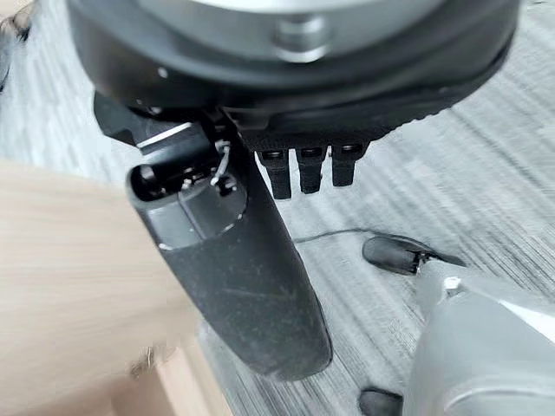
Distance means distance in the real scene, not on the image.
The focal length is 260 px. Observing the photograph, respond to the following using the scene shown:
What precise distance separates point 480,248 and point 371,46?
0.62m

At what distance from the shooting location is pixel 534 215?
19.40 inches

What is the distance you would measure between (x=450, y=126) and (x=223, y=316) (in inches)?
25.51

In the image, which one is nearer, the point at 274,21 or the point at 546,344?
the point at 274,21

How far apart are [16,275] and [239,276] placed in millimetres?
309

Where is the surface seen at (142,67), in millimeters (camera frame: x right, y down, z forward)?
(-25, -28, 49)

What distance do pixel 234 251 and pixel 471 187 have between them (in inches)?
24.48

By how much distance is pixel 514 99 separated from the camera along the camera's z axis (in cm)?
51.3

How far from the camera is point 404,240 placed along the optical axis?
570 mm

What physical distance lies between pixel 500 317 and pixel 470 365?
69 mm

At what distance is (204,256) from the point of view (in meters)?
0.07

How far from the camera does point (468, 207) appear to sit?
0.53 m

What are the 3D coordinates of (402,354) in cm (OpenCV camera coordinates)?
(27.0, 29.5, 55.8)

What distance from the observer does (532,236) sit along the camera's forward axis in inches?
19.37

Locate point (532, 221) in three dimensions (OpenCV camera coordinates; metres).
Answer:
(0.486, 0.010, 0.493)

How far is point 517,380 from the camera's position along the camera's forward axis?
5.79 inches

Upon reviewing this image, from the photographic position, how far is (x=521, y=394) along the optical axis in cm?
13.8

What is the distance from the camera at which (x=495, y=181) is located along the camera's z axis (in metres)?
0.52

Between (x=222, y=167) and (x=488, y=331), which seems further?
(x=488, y=331)

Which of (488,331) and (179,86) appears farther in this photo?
(488,331)

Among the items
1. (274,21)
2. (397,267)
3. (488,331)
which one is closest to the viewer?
(274,21)

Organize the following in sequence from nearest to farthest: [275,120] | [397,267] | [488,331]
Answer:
[275,120]
[488,331]
[397,267]

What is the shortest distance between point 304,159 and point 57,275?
0.33 m
